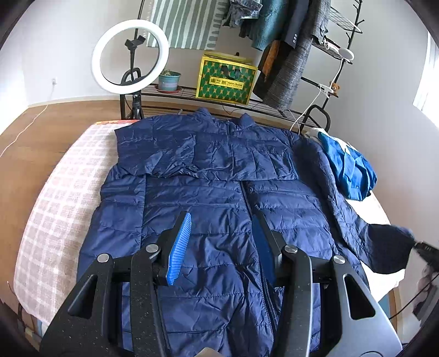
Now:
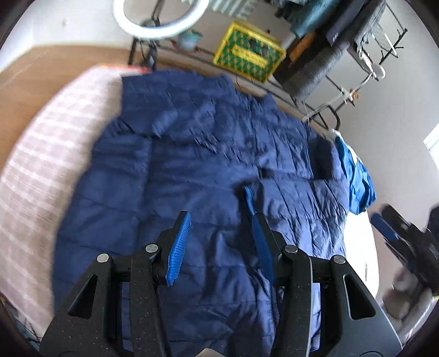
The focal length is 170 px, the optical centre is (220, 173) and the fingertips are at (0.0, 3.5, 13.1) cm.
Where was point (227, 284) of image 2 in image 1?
[216, 279]
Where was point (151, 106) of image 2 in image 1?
[140, 150]
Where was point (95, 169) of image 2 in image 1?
[105, 205]
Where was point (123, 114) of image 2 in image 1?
[120, 161]
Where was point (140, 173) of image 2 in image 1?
[139, 204]
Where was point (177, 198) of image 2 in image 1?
[168, 217]
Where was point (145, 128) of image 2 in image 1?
[139, 169]
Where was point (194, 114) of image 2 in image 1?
[177, 149]
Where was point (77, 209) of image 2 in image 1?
[92, 235]
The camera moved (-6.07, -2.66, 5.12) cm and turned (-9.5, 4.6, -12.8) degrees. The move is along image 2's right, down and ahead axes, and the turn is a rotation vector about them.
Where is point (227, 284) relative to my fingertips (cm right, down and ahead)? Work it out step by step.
Same point in image 1: (216, 279)
Lens distortion: significant, but it mostly cancels in the depth
Without the rotation = (216, 279) rotated by (9.5, -4.6, 12.8) degrees = (184, 240)
Parallax in y = 240 - 284 = -44 px
Pixels from centre = 240 - 173 = 67 px
Depth = (focal length * move down - pixels from centre * move ahead) / parallax = (170 * (-2.66) - 67 * 5.12) / (-44) = (-452.2 - 343.04) / (-44) = -795.24 / (-44) = 18.1 cm
Right of the camera ≈ 0.9 cm
Down from the camera ≈ 14.0 cm
From the fingertips = (right, down, depth) - fingertips = (0.9, 14.0, 18.1) - (0.0, 3.5, 13.1) = (0.9, 10.5, 5.0) cm
Is that point where the fingertips would close? no
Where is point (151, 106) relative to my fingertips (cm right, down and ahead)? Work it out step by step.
Same point in image 1: (140, 150)
Lens distortion: significant, but it mostly cancels in the depth
Without the rotation = (140, 150) rotated by (9.5, -4.6, 12.8) degrees = (130, 98)
Parallax in x = 130 - 151 = -21 px
Pixels from centre = 130 - 220 = -90 px
Depth = (focal length * move right - pixels from centre * move ahead) / parallax = (170 * (-6.07) - (-90) * 5.12) / (-21) = (-1031.9 - (-460.8)) / (-21) = -571.1 / (-21) = 27.2 cm
Right of the camera ≈ -12.4 cm
Down from the camera ≈ -12.1 cm
From the fingertips = (right, down, depth) - fingertips = (-12.4, -12.1, 27.2) - (0.0, 3.5, 13.1) = (-12.4, -15.6, 14.1) cm
Is that point where the fingertips would close? no
